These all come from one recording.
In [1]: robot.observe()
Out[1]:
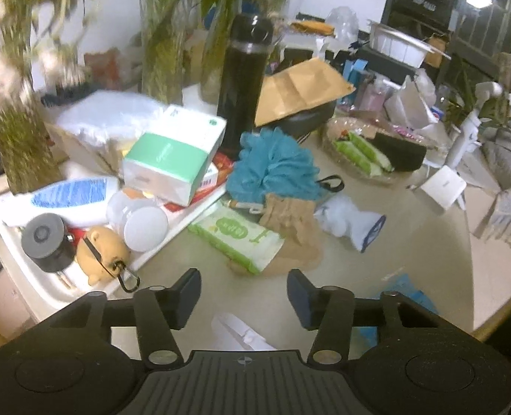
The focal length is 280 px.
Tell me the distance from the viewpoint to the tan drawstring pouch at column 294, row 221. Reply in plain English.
The tan drawstring pouch at column 294, row 221 sits 12.7 inches from the camera.

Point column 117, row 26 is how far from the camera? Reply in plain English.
The estimated depth of point column 117, row 26 from the camera is 27.3 inches.

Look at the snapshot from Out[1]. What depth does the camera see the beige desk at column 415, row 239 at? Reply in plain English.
The distance from the camera to the beige desk at column 415, row 239 is 16.1 inches.

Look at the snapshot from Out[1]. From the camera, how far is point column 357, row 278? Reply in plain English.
The distance between the lens and point column 357, row 278 is 13.1 inches.

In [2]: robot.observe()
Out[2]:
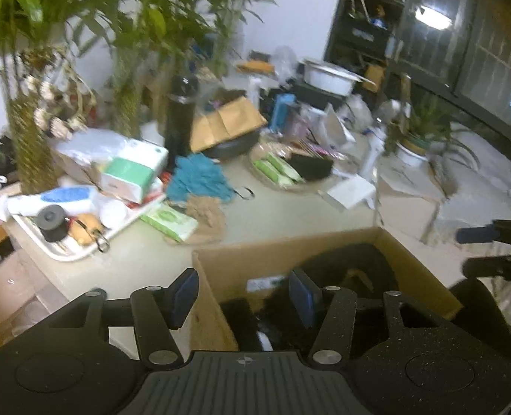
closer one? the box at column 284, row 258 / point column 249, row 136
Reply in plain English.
Between the box at column 284, row 258 and point column 249, row 136, the one more in the foreground is the box at column 284, row 258.

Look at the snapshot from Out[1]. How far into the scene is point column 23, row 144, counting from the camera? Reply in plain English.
Relative to the camera, point column 23, row 144 sits at a depth of 9.8 inches.

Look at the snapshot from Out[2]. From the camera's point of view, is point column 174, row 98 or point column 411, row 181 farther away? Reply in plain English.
Between point column 411, row 181 and point column 174, row 98, the object deeper in the scene is point column 411, row 181.

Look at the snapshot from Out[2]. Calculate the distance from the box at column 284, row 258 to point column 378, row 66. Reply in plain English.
The straight-line distance between the box at column 284, row 258 and point column 378, row 66 is 58.1 inches.

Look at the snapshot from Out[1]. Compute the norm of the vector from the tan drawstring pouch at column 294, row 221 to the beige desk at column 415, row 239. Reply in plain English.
A straight line from the tan drawstring pouch at column 294, row 221 to the beige desk at column 415, row 239 would be 9.6 inches long.

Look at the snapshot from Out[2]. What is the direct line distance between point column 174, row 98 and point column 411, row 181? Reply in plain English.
A straight line from point column 174, row 98 to point column 411, row 181 would be 55.4 inches long.

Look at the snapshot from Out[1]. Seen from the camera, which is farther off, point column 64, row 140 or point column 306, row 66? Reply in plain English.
Ranking point column 64, row 140 and point column 306, row 66 by depth, the farther comes out as point column 306, row 66.

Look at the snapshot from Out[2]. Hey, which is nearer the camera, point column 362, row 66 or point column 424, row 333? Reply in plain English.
Point column 362, row 66 and point column 424, row 333 differ in depth, and the closer of them is point column 424, row 333.

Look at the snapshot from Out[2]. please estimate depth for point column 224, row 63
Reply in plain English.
Looking through the camera, point column 224, row 63 is about 35.8 inches away.

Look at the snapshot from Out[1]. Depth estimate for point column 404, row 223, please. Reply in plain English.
From the lens, point column 404, row 223 is about 17.0 inches away.

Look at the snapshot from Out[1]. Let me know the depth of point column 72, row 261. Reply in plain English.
Looking through the camera, point column 72, row 261 is about 9.9 inches away.

